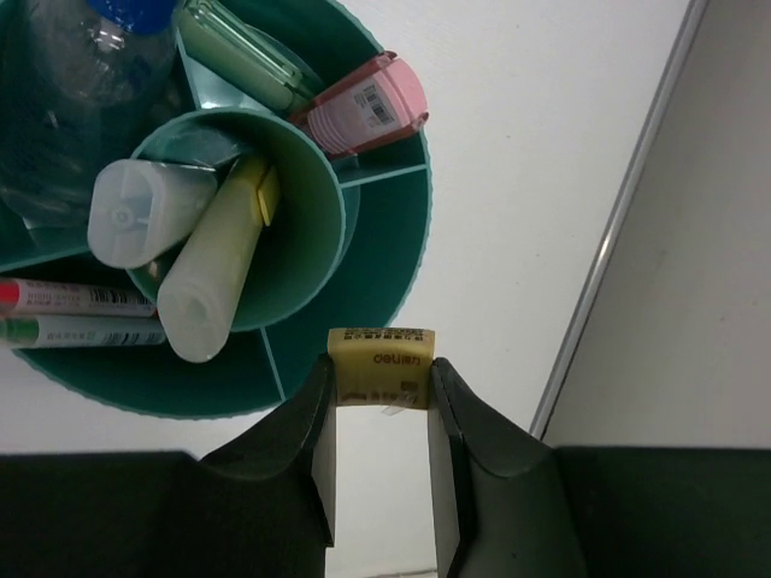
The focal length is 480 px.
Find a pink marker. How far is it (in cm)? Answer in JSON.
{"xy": [376, 107], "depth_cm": 14.8}
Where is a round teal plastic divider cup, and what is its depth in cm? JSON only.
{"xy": [298, 249], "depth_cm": 17.0}
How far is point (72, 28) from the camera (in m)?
0.115
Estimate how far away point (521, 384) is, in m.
0.368
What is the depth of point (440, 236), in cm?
29.8
